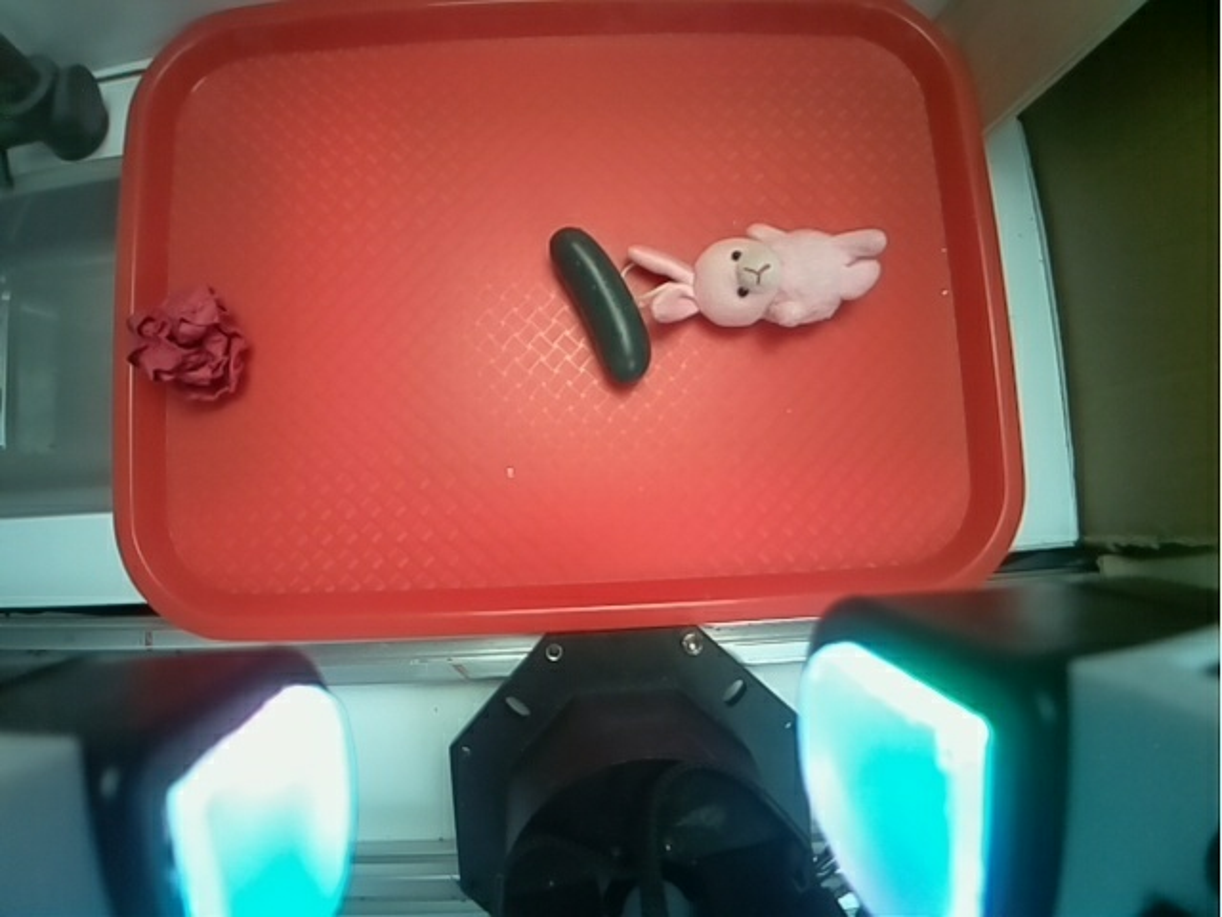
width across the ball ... 4.6 centimetres
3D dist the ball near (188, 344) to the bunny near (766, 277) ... 25.6 centimetres
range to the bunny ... 26.2 centimetres
